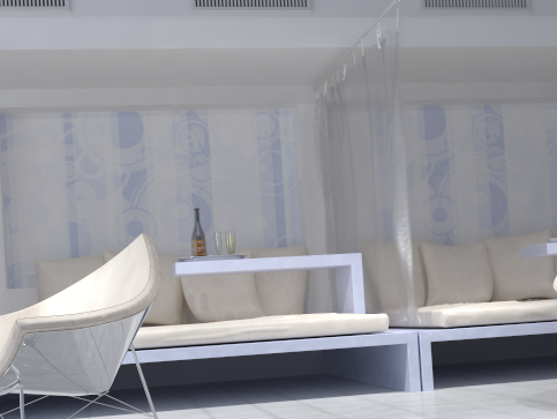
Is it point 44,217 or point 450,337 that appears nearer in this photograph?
point 450,337

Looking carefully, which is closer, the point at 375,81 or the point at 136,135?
the point at 375,81

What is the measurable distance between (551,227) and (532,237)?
42 cm

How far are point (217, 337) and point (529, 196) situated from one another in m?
3.54

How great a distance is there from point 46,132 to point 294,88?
171cm

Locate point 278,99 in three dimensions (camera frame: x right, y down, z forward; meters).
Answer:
(0.00, -0.75, 7.14)

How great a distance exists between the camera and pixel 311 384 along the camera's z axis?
597 centimetres

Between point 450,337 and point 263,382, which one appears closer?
point 450,337

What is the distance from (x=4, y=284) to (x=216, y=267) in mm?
1742

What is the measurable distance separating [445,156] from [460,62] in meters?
0.94

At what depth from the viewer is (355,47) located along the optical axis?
6236 millimetres

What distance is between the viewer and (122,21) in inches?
236

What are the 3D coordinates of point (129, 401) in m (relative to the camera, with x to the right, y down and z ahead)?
(-0.83, 1.07, 5.67)

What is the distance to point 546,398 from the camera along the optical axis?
14.0 ft

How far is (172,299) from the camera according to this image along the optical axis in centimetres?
673

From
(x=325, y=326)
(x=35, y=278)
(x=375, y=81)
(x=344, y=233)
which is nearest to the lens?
(x=325, y=326)

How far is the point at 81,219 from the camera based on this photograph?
7.02 meters

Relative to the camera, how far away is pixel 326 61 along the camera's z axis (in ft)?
21.5

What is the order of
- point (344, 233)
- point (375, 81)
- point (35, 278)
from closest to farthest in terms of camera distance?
point (375, 81)
point (344, 233)
point (35, 278)

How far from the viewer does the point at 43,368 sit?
3128 millimetres

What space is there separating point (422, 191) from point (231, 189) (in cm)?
140

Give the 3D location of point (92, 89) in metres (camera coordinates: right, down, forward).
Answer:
(-1.23, -0.79, 6.93)

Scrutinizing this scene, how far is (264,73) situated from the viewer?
6762 mm
